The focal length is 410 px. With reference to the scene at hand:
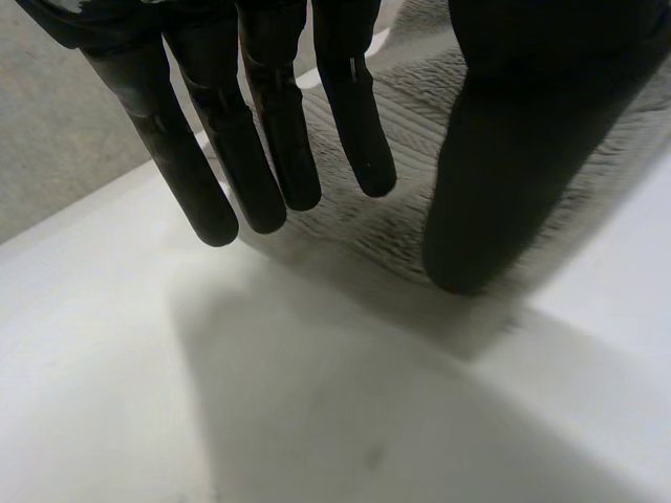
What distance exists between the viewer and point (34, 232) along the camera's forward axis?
51.9 centimetres

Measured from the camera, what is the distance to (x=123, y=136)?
56.6 centimetres

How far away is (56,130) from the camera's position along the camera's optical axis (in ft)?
1.732

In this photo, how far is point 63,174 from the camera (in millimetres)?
545

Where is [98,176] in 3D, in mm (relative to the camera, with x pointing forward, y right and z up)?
(565, -330, 109)

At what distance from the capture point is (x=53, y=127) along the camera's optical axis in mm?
526

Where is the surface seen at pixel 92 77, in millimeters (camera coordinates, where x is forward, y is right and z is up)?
(529, -316, 231)

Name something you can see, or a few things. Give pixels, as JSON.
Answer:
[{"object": "towel", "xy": [418, 121]}]

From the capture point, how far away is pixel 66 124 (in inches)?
20.91

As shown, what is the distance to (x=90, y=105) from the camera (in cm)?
53.8

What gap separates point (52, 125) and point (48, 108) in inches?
0.80

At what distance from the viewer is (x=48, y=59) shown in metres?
0.503
